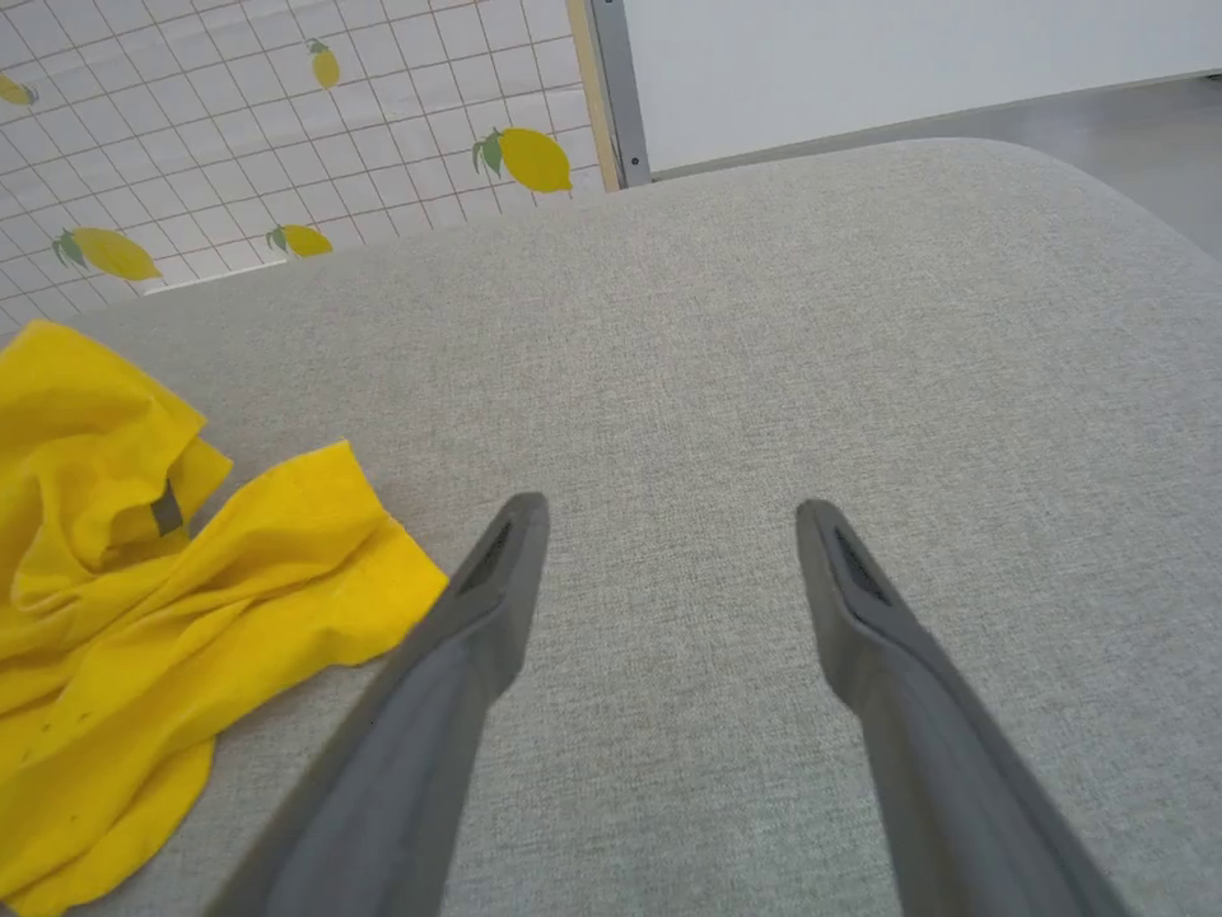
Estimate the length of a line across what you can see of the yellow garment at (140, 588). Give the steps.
Actual size ≈ 14.4 cm
Edge pixels: (140, 372), (140, 864)
Size in pixels = 864 - 372 = 492 px
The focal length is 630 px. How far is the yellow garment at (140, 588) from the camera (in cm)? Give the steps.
Depth = focal length × actual size / size in pixels = 630 × 14.4 / 492 = 18.4 cm
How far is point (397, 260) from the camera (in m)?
0.365
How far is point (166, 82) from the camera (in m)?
0.688
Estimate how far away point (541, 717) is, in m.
0.167
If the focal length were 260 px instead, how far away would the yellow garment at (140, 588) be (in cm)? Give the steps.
Depth = focal length × actual size / size in pixels = 260 × 14.4 / 492 = 7.6 cm
